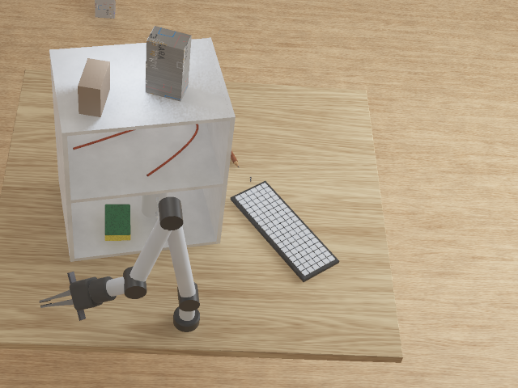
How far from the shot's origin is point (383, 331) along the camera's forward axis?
2.701 meters

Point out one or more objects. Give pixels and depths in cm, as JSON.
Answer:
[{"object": "box", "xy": [94, 87], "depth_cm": 234.2}]

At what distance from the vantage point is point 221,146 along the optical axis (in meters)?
2.610

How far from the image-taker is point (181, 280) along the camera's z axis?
2.474 metres

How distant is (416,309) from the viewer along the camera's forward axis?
355.5 cm

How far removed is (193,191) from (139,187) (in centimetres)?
36.1

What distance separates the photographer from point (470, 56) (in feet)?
14.830

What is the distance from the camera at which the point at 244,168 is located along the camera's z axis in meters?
3.042

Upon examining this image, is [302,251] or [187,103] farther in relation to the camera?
[302,251]

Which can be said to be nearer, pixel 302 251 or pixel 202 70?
pixel 202 70

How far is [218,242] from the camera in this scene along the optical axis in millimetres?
2833

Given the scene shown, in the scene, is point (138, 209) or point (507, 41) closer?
point (138, 209)

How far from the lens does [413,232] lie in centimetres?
379.1

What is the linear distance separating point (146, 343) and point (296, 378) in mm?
863

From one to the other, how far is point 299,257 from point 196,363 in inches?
27.95

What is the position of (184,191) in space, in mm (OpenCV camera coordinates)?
(-222, -6, 2939)

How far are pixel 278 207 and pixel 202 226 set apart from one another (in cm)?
23.6

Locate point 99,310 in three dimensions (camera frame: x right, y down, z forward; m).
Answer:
(-0.425, 0.313, 2.649)
